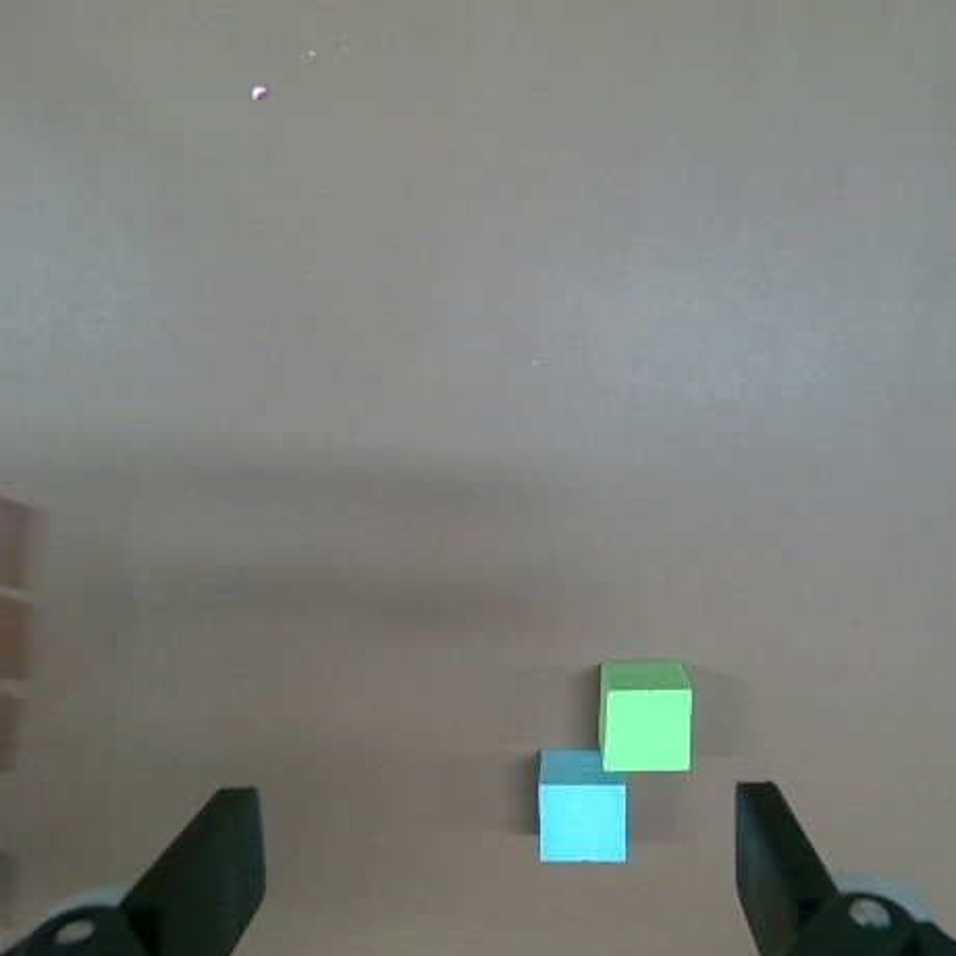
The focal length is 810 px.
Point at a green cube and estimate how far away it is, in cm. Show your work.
Position in the image: (647, 715)
Edges: (646, 661), (646, 772)
Size in pixels = 772 - 661 = 111 px
Actual size ≈ 7.8 cm
Depth = focal length × actual size / size in pixels = 810 × 7.8 / 111 = 56.9 cm
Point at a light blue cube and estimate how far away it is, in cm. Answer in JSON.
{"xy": [582, 809], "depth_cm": 56.6}
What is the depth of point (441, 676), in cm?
61.1
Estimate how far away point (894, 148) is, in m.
0.556
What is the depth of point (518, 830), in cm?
62.7
